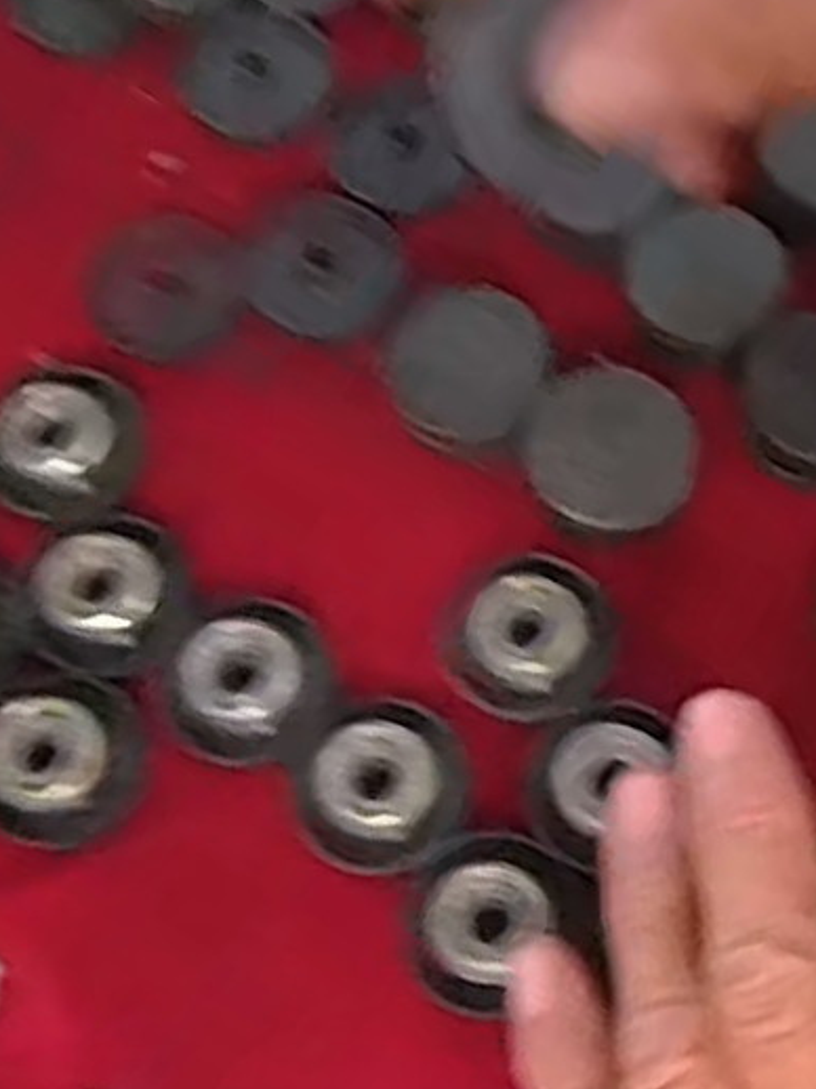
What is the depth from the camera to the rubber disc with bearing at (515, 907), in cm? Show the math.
Opposite edges: (409, 924), (598, 924)
Physical span across the line of sight: about 3.5 cm
Span in pixels = 598 - 409 = 189 px
Focal length: about 1470 px
Depth = focal length * physical span / span in pixels = 1470 * 3.5 / 189 = 27.2 cm
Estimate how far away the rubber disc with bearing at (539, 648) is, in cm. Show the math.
Opposite edges: (444, 638), (614, 638)
Physical span across the line of sight: about 3.4 cm
Span in pixels = 614 - 444 = 170 px
Depth = focal length * physical span / span in pixels = 1470 * 3.4 / 170 = 29.4 cm
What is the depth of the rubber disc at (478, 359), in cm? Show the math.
Opposite edges: (383, 358), (553, 358)
Physical span across the line of sight: about 3.4 cm
Span in pixels = 553 - 383 = 170 px
Depth = focal length * physical span / span in pixels = 1470 * 3.4 / 170 = 29.4 cm
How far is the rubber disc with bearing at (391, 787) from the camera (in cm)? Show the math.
Opposite edges: (293, 786), (469, 786)
Physical span across the line of sight: about 3.3 cm
Span in pixels = 469 - 293 = 176 px
Depth = focal length * physical span / span in pixels = 1470 * 3.3 / 176 = 27.6 cm
